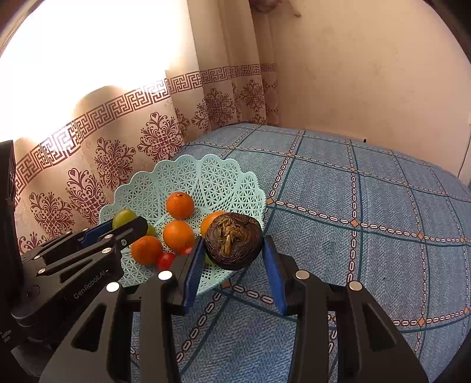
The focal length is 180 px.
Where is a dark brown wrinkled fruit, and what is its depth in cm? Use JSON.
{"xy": [234, 236], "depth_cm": 10.9}
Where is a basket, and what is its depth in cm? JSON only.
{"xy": [216, 184], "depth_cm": 26.6}
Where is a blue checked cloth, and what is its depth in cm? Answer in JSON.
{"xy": [383, 218], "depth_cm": 19.8}
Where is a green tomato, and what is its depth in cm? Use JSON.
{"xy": [123, 216], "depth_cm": 15.2}
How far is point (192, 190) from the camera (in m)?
0.277
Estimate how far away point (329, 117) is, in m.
0.925
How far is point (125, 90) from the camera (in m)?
0.309
